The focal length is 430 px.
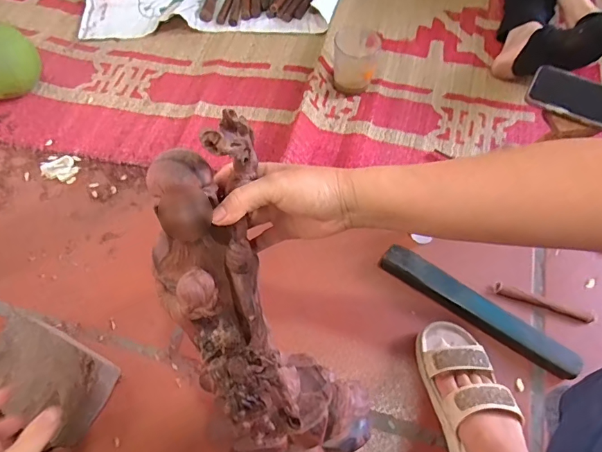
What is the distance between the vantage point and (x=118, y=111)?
835 millimetres

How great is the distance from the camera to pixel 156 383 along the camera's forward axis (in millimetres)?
601

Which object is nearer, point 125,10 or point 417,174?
point 417,174

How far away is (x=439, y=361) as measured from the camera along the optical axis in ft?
1.87

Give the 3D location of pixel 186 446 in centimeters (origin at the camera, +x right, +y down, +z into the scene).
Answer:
(-15.1, 29.1, 56.6)

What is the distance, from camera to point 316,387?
50.6cm

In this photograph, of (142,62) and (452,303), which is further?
(142,62)

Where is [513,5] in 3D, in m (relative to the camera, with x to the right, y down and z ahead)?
(0.452, -0.469, 0.916)

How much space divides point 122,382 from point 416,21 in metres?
0.91

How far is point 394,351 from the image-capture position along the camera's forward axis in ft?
2.06

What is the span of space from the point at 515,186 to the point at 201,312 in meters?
0.25

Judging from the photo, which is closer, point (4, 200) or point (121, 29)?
point (4, 200)

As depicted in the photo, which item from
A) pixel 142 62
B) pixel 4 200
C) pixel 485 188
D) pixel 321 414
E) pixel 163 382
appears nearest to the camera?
pixel 485 188

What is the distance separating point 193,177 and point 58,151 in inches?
24.07

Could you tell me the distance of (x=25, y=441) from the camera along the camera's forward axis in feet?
1.14

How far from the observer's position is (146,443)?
0.57m

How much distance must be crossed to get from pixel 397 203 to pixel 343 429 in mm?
319

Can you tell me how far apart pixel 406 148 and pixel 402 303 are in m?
0.30

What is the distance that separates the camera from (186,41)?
92.1 centimetres

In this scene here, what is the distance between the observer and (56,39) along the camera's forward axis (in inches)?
36.68

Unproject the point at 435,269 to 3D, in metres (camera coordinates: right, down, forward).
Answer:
(0.200, 0.064, 0.640)

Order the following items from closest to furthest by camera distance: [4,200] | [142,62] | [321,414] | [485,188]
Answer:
1. [485,188]
2. [321,414]
3. [4,200]
4. [142,62]

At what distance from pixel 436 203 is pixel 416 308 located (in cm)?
38.9
